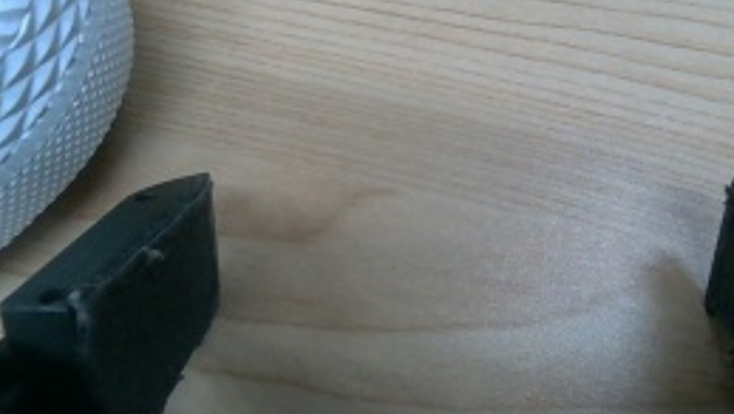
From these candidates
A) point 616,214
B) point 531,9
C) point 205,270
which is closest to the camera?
point 205,270

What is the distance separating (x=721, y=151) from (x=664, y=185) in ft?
0.046

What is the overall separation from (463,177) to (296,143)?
3.2 centimetres

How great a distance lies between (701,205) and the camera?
107 millimetres

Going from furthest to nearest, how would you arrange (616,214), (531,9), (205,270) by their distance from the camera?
(531,9) → (616,214) → (205,270)

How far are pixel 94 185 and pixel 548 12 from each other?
0.097 m

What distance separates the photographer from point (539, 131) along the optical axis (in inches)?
4.54

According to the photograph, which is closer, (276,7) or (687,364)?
(687,364)

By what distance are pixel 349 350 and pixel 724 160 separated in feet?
0.252

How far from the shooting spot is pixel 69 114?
9.2 cm

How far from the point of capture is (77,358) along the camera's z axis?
0.211 ft

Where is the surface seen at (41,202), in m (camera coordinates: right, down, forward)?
(-0.050, -0.001, 0.097)

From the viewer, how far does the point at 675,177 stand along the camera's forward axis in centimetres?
11.0

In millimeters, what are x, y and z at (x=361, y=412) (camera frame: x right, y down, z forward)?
(-1, 32, 97)

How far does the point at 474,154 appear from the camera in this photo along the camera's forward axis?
0.375 feet

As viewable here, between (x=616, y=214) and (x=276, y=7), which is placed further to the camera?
(x=276, y=7)

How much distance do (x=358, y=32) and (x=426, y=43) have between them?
0.048ft

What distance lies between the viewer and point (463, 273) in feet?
0.345

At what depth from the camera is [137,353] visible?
0.073 m

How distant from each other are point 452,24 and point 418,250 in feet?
0.168

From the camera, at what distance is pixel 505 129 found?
4.57 inches

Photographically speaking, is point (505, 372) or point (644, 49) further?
point (644, 49)

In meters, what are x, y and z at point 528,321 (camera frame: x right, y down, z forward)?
(0.027, 0.019, 0.101)
